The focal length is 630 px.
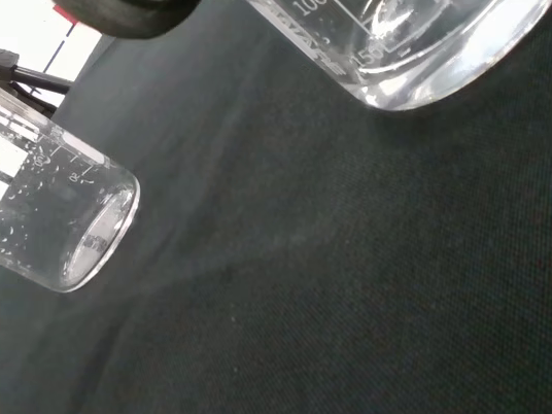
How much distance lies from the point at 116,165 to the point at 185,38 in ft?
0.438

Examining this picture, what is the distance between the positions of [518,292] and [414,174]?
0.138ft

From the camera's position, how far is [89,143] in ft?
1.443

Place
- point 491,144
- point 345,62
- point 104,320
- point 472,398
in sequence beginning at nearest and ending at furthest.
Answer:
point 472,398 < point 491,144 < point 345,62 < point 104,320

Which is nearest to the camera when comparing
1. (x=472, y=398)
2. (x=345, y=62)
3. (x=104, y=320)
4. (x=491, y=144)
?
(x=472, y=398)

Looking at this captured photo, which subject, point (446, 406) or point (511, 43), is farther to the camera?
point (511, 43)

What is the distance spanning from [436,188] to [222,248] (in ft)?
0.252

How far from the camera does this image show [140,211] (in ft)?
0.869

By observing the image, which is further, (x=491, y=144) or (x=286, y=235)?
(x=286, y=235)

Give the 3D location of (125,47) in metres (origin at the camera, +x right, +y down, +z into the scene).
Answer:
(-0.134, -0.141, 0.557)

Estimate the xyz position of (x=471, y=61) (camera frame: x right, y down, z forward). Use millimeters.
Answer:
(40, -30, 131)

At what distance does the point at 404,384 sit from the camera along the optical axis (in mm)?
104

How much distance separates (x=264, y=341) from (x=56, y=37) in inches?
249.41

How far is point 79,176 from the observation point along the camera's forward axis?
0.862 ft

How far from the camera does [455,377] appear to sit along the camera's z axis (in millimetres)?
97

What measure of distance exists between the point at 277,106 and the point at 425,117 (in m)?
0.080

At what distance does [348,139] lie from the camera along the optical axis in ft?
0.534

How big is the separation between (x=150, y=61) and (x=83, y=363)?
0.269m

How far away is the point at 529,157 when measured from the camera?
0.111 meters

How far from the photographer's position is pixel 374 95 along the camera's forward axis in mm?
150

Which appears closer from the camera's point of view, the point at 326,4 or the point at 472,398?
the point at 472,398

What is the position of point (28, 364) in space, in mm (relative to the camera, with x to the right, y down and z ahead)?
(-103, 66, 264)

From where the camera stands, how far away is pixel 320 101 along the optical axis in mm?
188
